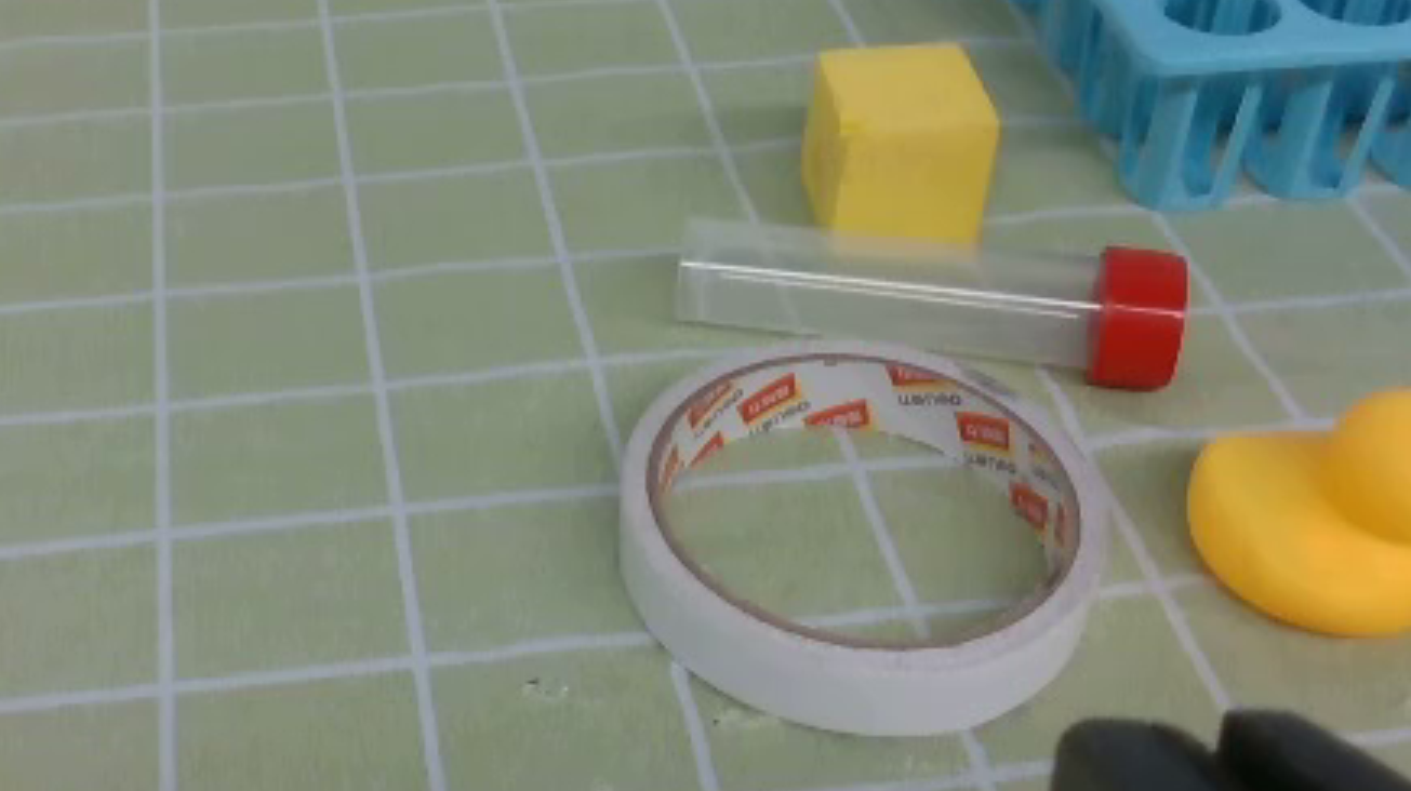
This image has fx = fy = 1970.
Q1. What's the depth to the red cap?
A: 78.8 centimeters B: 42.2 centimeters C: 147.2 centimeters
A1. B: 42.2 centimeters

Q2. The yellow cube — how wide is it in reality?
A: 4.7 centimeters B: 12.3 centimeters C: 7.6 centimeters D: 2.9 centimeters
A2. A: 4.7 centimeters

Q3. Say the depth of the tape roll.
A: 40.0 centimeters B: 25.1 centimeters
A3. A: 40.0 centimeters

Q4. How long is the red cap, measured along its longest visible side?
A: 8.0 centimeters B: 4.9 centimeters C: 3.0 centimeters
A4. C: 3.0 centimeters

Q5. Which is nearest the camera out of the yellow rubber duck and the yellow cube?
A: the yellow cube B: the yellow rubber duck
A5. B: the yellow rubber duck

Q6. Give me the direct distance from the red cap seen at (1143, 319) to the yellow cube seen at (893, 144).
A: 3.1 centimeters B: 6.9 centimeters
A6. B: 6.9 centimeters

